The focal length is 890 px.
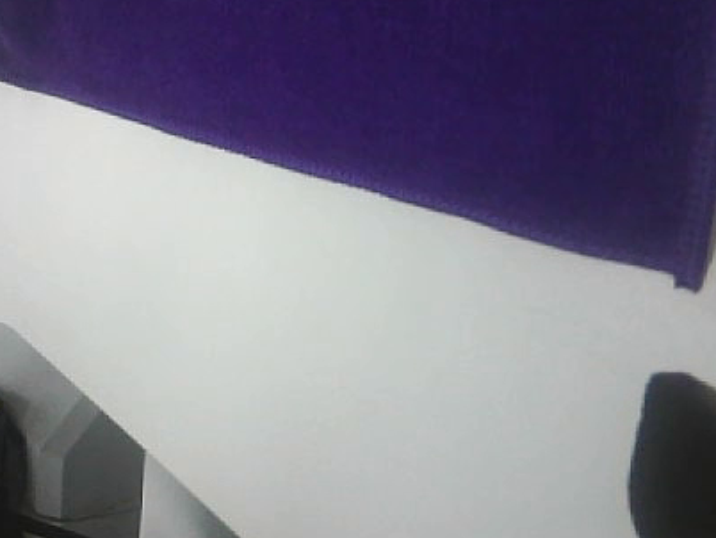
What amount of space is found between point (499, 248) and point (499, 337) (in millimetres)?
25

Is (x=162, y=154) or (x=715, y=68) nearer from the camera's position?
(x=715, y=68)

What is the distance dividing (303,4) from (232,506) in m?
0.199

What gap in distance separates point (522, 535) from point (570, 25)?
14.1cm

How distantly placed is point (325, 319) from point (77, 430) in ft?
2.706

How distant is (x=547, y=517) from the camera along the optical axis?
9.97 inches

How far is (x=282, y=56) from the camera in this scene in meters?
0.270

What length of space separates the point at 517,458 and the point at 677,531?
0.142 m

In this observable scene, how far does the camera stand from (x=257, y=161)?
11.46 inches

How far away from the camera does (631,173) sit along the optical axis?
0.208 metres

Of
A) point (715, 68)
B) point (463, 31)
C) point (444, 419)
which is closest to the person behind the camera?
point (715, 68)

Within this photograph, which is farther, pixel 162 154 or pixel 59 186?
pixel 59 186

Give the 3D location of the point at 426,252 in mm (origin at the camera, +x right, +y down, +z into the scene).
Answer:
(19, -5, 255)

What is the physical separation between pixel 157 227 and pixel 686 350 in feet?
0.660

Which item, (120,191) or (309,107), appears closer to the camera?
(309,107)

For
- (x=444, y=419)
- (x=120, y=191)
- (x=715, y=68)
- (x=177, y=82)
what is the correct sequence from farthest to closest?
1. (x=120, y=191)
2. (x=177, y=82)
3. (x=444, y=419)
4. (x=715, y=68)

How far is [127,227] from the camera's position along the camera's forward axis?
354 mm

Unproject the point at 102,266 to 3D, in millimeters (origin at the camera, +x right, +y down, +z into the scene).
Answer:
(-109, -1, 376)

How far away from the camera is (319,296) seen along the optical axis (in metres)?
0.289

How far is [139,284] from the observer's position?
36.0 cm

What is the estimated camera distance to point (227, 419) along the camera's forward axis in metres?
0.341

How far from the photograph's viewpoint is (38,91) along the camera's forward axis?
0.376 meters

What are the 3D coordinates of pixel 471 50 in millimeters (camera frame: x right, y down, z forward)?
(29, -56, 226)
